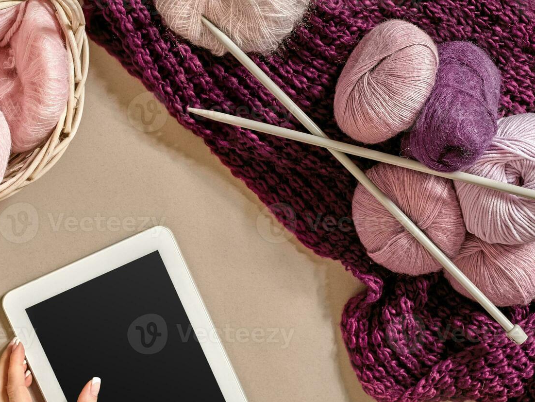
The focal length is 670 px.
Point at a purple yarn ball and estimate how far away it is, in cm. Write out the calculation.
Position in the image: (457, 110)
Edges: (437, 170), (477, 47)
Apparent size = √((477 - 437)² + (170 - 47)²) = 129 px
Real size ≈ 11.2 cm
Depth = focal length · real size / apparent size = 670 · 11.2 / 129 = 58.2 cm
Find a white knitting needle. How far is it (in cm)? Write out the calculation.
Position in the image: (369, 185)
Edges: (204, 19), (524, 339)
Apparent size = √((524 - 204)² + (339 - 19)²) = 453 px
Real size ≈ 42.2 cm
Depth = focal length · real size / apparent size = 670 · 42.2 / 453 = 62.4 cm
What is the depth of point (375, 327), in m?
0.675
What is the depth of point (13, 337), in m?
0.688
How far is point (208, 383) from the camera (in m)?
0.688
